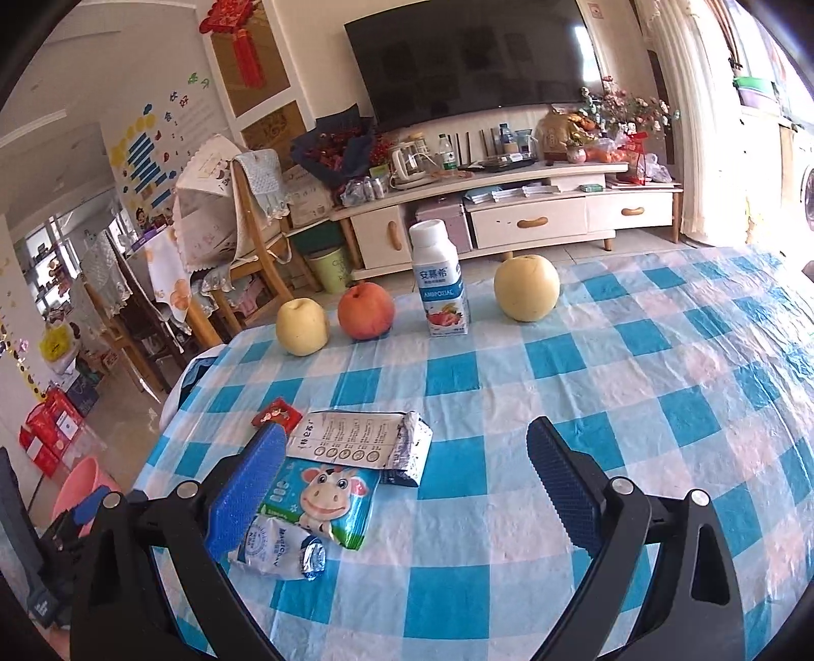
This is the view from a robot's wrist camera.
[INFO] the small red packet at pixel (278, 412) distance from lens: 32.2 cm
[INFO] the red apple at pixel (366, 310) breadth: 7.6 cm
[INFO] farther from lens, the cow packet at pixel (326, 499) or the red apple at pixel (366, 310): The red apple
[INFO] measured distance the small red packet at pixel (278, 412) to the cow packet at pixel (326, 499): 14.0 cm
